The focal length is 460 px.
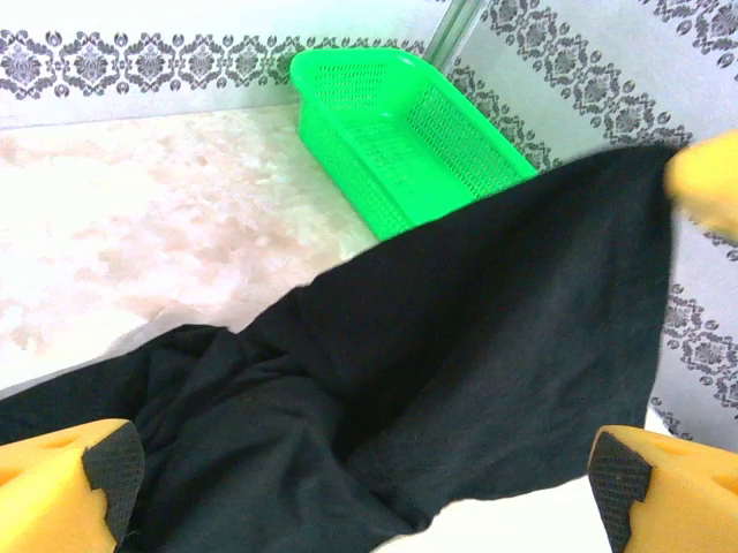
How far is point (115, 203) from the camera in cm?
46.2

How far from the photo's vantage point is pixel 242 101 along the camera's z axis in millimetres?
613

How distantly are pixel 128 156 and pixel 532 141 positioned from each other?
1.821 feet

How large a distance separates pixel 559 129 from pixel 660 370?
0.374 meters

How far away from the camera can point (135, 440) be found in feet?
0.301

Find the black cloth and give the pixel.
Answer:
(461, 347)

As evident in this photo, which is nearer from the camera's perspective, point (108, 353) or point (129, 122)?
point (108, 353)

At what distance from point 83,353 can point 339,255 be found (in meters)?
0.279

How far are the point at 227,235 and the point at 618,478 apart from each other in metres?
0.459

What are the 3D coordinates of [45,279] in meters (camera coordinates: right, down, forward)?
(-0.276, -0.001, 0.393)

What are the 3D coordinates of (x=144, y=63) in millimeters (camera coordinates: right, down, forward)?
(-236, -236, 490)

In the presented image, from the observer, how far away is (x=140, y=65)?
0.489m

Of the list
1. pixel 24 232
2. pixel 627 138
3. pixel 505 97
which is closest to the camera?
pixel 24 232

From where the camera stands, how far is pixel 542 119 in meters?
0.664

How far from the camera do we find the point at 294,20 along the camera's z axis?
55.6 centimetres

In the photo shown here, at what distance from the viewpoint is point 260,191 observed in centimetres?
54.7

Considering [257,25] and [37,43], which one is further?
[257,25]

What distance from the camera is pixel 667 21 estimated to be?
0.521 meters
